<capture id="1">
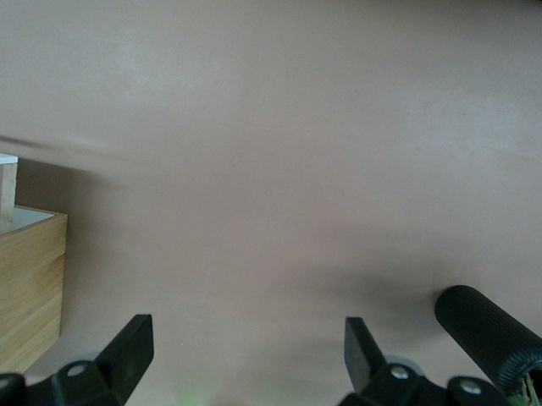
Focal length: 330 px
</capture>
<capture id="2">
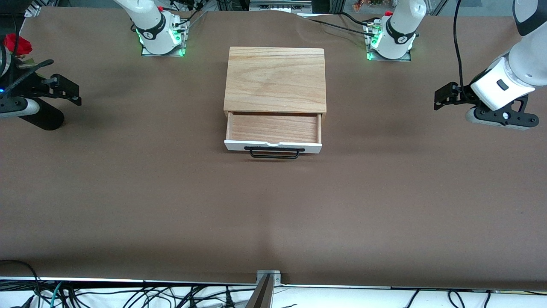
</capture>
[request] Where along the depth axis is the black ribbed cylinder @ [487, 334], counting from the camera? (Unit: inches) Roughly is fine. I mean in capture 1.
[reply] 19
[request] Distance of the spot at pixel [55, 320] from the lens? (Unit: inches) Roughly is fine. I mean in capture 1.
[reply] 24
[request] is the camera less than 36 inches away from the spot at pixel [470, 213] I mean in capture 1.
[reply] yes
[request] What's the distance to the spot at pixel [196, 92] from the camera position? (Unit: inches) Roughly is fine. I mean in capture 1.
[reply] 21
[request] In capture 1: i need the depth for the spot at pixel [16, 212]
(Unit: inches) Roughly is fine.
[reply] 21
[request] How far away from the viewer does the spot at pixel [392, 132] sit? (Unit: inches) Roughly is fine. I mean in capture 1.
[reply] 21
